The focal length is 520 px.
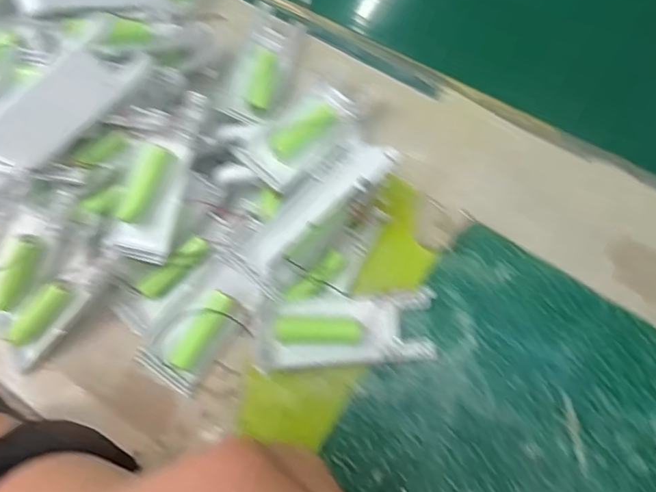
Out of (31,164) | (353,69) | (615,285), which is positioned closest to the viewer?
(31,164)

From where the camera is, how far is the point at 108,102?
0.289 metres

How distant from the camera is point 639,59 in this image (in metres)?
0.508

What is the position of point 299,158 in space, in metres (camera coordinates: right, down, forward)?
(-0.018, -0.057, 0.325)

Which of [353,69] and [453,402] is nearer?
[453,402]

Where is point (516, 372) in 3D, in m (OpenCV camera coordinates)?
(0.110, 0.072, 0.320)

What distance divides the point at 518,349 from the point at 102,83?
29.0 cm

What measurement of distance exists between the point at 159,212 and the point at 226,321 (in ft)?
0.257

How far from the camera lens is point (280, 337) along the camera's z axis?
0.993ft

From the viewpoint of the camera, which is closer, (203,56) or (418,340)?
(418,340)

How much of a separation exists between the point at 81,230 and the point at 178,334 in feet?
0.280

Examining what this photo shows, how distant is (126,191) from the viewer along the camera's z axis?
31.0 cm

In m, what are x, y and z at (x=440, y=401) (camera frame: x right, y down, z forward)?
(0.065, 0.088, 0.317)

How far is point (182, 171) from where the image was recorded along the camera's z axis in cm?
31.0

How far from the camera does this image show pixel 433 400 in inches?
12.50

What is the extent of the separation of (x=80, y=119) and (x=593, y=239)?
12.83 inches

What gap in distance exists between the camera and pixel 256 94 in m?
0.351

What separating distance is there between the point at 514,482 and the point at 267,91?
283 mm

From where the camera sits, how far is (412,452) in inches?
12.26

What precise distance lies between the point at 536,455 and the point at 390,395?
3.34 inches

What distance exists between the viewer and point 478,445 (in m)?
0.311

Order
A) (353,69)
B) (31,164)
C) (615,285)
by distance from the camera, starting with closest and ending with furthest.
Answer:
(31,164)
(615,285)
(353,69)

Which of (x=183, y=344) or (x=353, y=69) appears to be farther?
(x=353, y=69)
